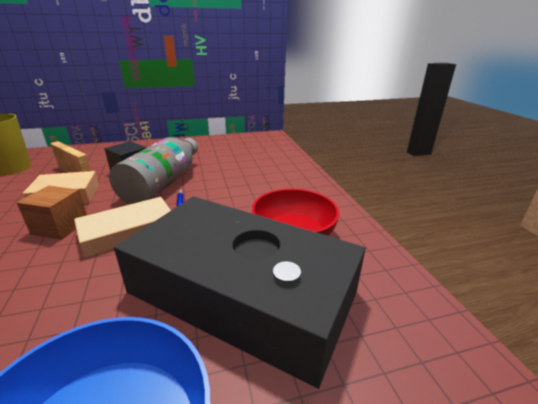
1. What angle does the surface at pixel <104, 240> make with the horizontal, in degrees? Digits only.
89
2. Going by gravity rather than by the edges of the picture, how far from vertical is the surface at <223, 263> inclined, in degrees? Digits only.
90
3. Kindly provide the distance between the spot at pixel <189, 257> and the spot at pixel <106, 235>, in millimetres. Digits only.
138
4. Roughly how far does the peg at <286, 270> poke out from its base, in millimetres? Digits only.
6
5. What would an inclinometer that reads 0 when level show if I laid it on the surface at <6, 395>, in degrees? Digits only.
76
